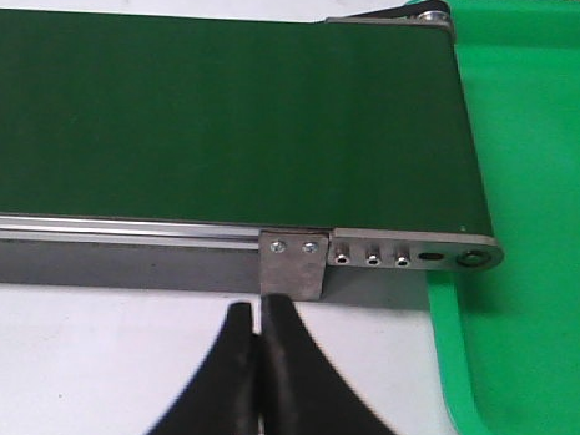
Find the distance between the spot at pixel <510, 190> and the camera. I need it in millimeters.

392 millimeters.

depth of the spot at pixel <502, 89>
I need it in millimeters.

440 millimeters.

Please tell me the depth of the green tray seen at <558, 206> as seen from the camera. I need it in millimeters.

386 millimeters.

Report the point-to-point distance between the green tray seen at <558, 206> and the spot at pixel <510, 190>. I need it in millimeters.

28 millimeters.

